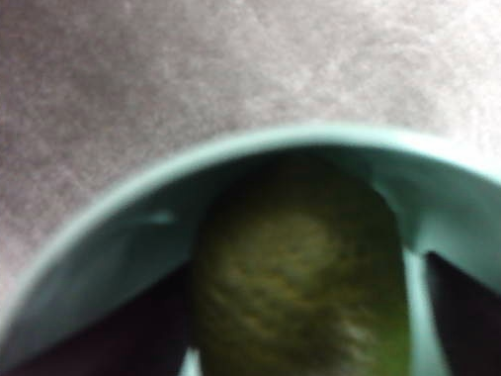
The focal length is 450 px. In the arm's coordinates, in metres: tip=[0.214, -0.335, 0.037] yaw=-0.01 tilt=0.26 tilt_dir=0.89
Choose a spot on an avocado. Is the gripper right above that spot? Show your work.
Avocado: pixel (299, 287)
Where the gripper would land: (320, 265)
Offset right in the picture ≈ -0.010 m
Offset up in the picture ≈ 0.012 m (measured parallel to the ground, though from here the point appears below the landing spot)
Picture right, in the arm's axes = (cos(yaw), sin(yaw)) = (cos(-0.01), sin(-0.01)) = (1.000, -0.010)
Picture up, in the arm's axes = (-sin(yaw), cos(yaw)) = (0.010, 1.000)
Move = offset right × picture right + offset up × picture up = -0.010 × (1.000, -0.010) + 0.012 × (0.010, 1.000) = (-0.010, 0.012) m
New position = tip + move = (0.214, -0.335) + (-0.010, 0.012) = (0.204, -0.323) m
Distance to move = √((-0.010)² + 0.012²) = 0.016 m
Lined up (within 0.02 m)? 0.016 < 0.02, so yes
